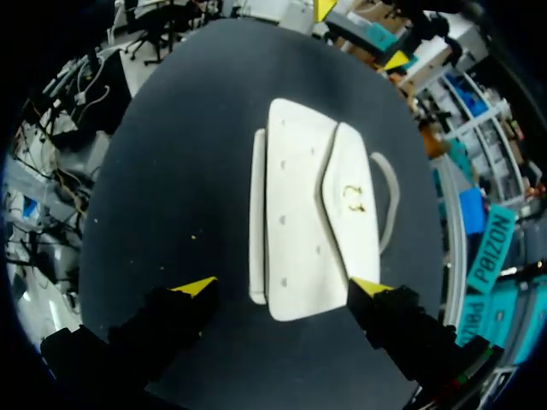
At what distance from the camera does pixel (398, 305) appear, in millimetres? -> The scene depth at pixel (398, 305) is 60 mm.
Check whether the distance from the camera to the clasp near (354, 197) exceeds 300 mm. Reply YES or NO. -> NO.
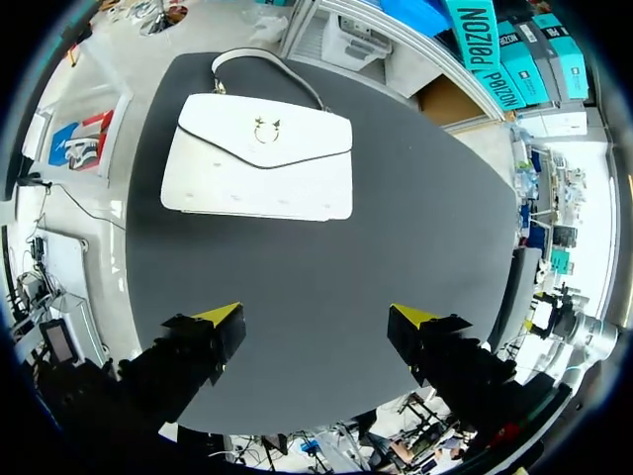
At what distance from the camera does the small gold clasp near (264, 128) appear, in millimetres? -> The scene depth at the small gold clasp near (264, 128) is 185 mm.
Check whether the distance from the camera to the handbag near (259, 157) exceeds 450 mm. Reply YES or NO. -> NO.
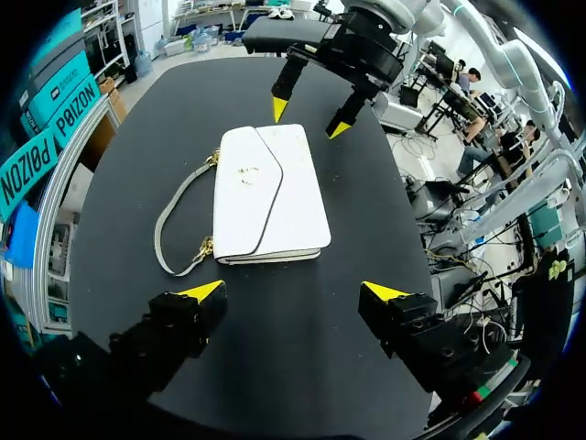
At what distance from the camera does pixel (243, 102) appear, in millimetres? -> The scene depth at pixel (243, 102) is 380 mm.
Check whether the distance from the camera to the strap near (158, 233) exceeds 340 mm. Reply YES or NO. -> NO.
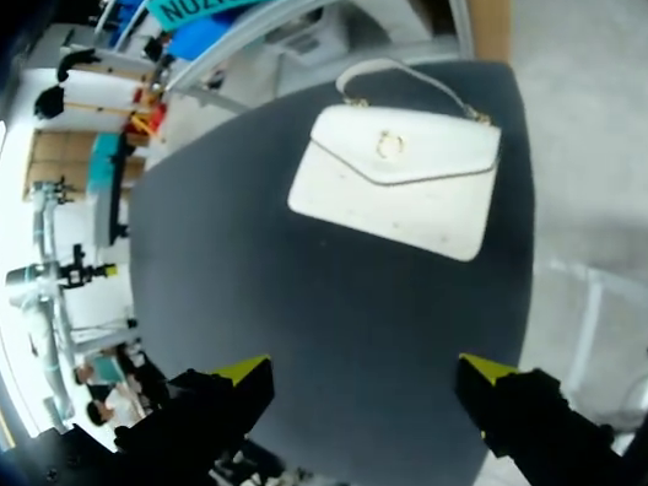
At what distance from the camera does the bag near (398, 177) appear, in millimetres? -> The scene depth at the bag near (398, 177) is 220 mm.
Check whether the distance from the camera to pixel (317, 400) exceeds 240 mm. Reply YES or NO. -> YES.
